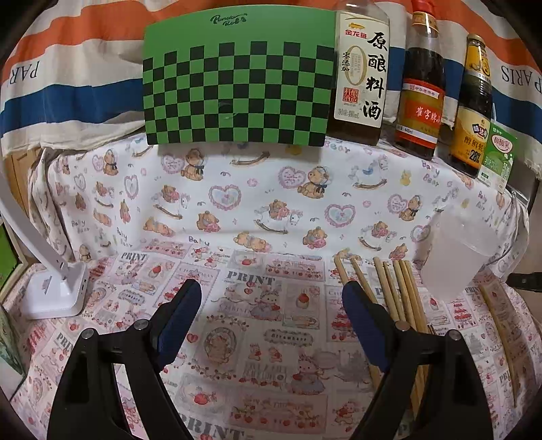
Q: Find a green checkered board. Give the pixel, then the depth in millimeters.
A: 237,88, 143 mm
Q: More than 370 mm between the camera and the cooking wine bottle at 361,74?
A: No
